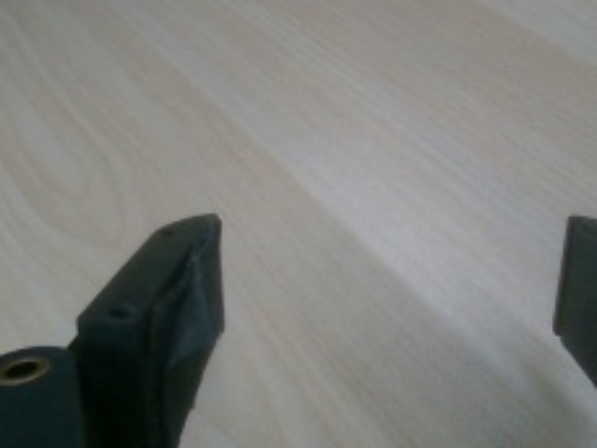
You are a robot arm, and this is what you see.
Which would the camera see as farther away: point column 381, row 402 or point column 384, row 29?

Point column 384, row 29 is further away.

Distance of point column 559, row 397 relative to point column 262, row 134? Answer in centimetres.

Around 10.3 cm.

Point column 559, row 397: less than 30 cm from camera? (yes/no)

Yes

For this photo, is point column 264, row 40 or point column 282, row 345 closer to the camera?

Point column 282, row 345 sits closer.

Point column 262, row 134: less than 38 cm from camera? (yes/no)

Yes

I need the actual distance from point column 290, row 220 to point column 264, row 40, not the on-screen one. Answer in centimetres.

My estimate is 6.8 cm.

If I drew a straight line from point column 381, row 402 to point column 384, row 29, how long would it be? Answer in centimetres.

They're about 11.2 cm apart.

